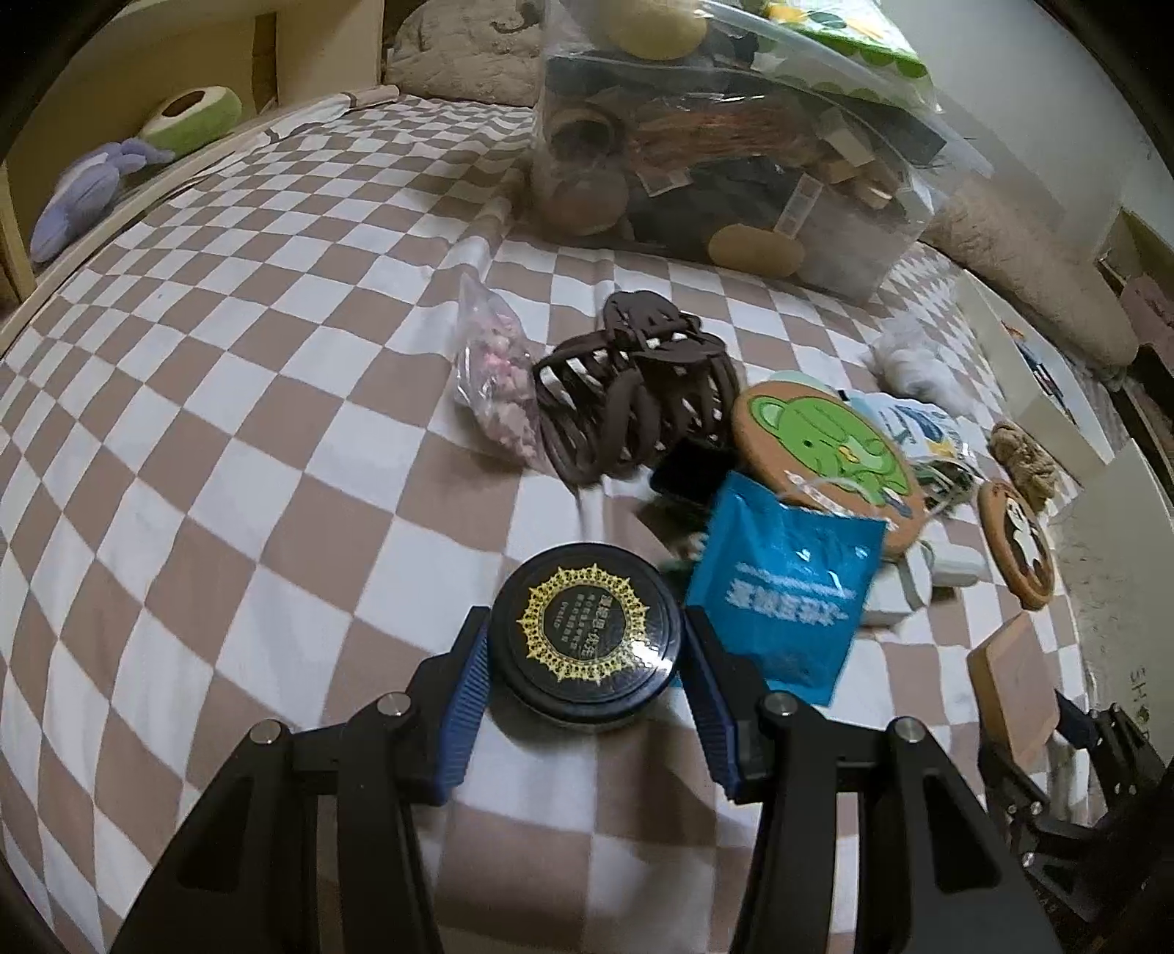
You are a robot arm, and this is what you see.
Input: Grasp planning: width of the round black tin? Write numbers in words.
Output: Five centimetres
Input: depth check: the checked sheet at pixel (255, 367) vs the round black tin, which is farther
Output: The checked sheet
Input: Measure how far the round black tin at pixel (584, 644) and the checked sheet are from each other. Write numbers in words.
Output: Eighteen centimetres
